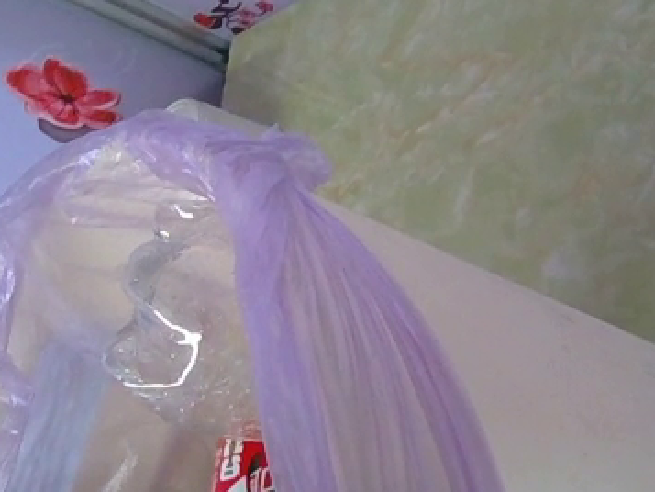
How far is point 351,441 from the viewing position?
0.092m

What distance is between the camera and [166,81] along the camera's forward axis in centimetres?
89.8

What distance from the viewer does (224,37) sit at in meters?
0.906

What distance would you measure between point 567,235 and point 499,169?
0.261 ft

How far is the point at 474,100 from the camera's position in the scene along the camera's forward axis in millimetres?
519

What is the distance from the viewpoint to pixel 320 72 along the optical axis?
69.7cm

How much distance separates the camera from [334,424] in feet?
0.305

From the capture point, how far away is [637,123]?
403 millimetres

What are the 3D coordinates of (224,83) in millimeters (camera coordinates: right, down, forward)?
(-126, -204, 940)

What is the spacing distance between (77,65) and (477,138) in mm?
518

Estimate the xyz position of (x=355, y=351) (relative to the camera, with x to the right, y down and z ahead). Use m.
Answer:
(0.004, 0.014, 0.098)

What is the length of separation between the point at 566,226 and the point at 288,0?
19.31 inches

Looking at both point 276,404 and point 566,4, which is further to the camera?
point 566,4

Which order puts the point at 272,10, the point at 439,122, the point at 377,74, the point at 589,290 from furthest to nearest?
the point at 272,10 > the point at 377,74 > the point at 439,122 > the point at 589,290

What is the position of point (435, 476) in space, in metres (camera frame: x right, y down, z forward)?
(0.014, 0.031, 0.093)

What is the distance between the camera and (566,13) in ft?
1.531

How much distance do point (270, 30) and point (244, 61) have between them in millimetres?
51

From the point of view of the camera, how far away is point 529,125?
1.542 ft

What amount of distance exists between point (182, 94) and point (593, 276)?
2.086 feet

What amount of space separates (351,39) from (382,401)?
60.8 cm

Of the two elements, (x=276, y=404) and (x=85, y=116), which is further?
(x=85, y=116)

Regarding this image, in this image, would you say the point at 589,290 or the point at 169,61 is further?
the point at 169,61

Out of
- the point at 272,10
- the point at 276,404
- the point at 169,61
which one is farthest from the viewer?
the point at 169,61
